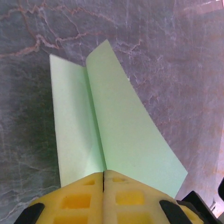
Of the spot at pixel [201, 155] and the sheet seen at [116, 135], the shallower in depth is the sheet seen at [116, 135].
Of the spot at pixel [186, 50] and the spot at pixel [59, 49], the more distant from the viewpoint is the spot at pixel [186, 50].
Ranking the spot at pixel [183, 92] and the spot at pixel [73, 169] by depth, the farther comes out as the spot at pixel [183, 92].
